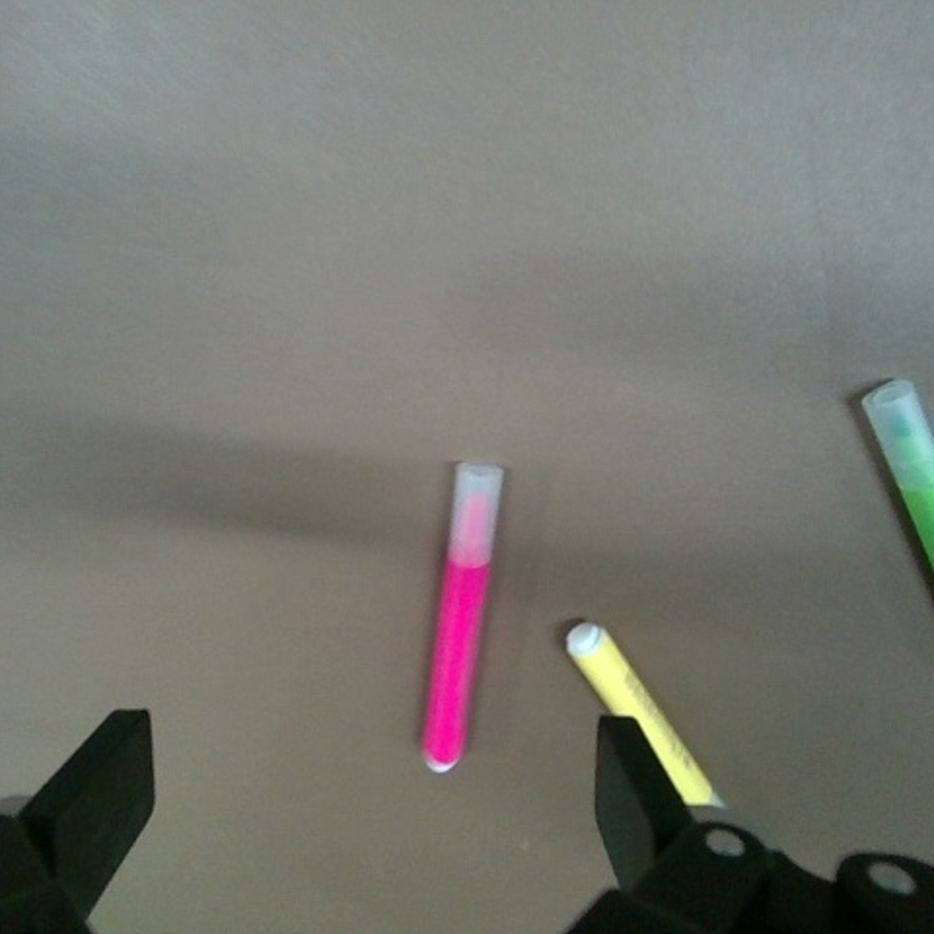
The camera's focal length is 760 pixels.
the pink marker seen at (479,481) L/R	right
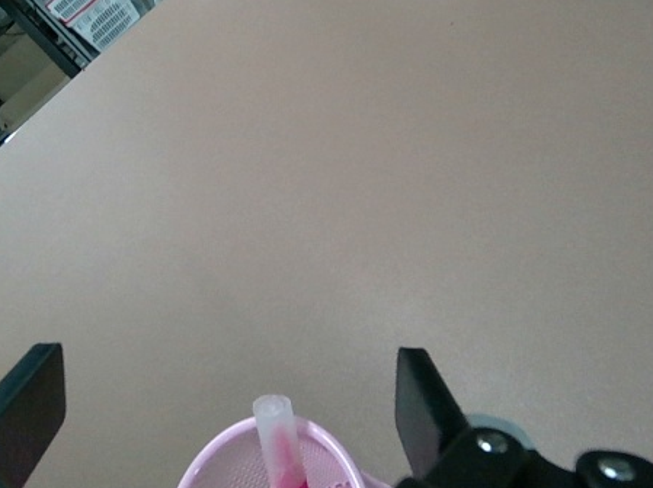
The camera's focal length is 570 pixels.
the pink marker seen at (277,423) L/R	right
